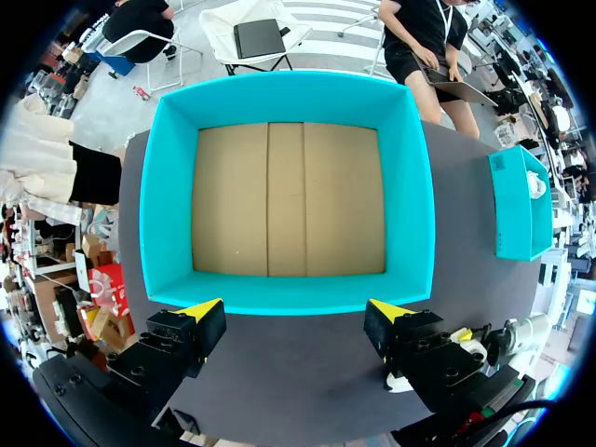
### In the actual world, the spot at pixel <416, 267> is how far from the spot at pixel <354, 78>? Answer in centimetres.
26.9 centimetres

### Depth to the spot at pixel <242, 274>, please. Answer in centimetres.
32.9 centimetres

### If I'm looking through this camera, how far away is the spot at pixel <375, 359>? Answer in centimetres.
34.1 centimetres

